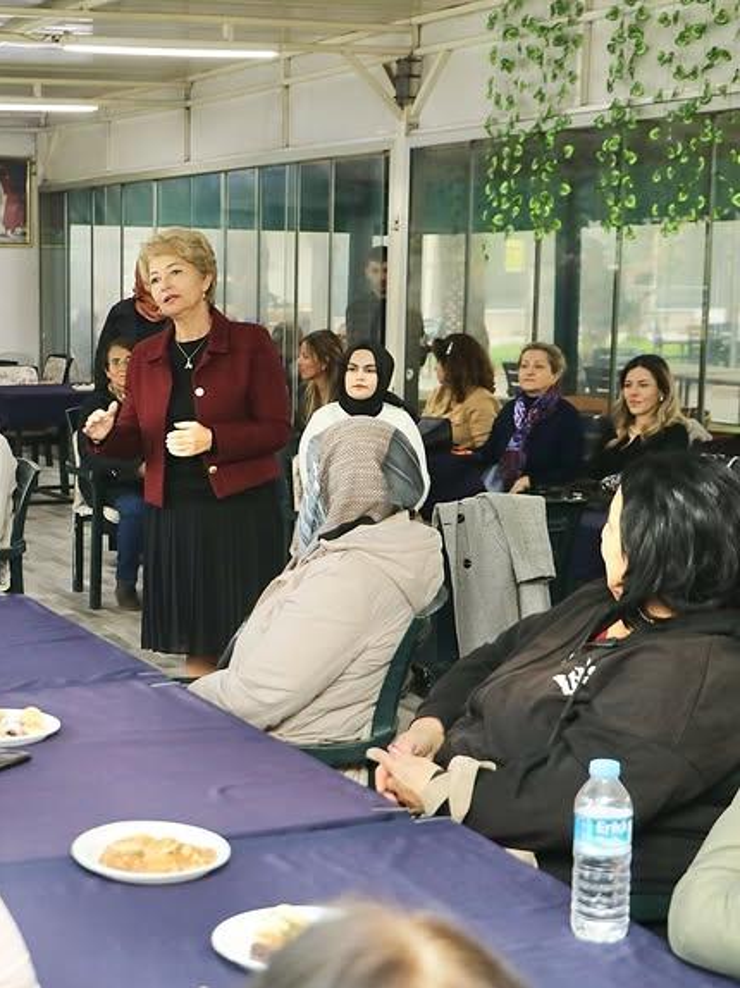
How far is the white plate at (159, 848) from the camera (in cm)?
241.6
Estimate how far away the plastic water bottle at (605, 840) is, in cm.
215.6
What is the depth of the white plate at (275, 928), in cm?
207.2
